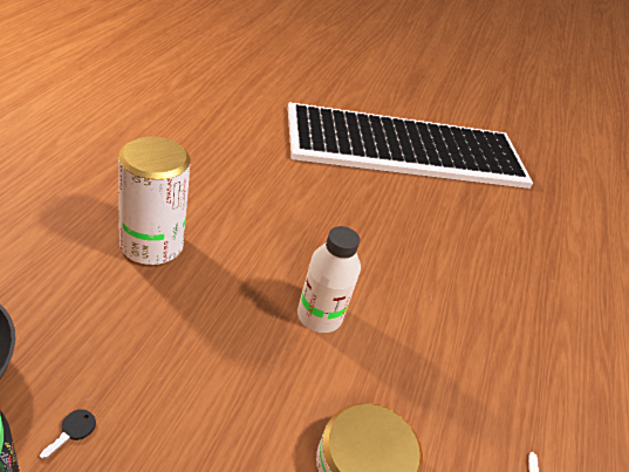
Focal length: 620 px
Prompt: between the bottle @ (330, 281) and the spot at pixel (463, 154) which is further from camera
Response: The spot at pixel (463, 154)

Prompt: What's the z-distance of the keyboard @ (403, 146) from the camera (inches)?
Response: 34.9 inches

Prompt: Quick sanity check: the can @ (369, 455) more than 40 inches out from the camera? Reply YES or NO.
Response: NO

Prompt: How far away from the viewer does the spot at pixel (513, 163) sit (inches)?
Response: 36.1 inches

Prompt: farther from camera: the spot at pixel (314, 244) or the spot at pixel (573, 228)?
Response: The spot at pixel (573, 228)

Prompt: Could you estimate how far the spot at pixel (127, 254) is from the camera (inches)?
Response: 25.4 inches

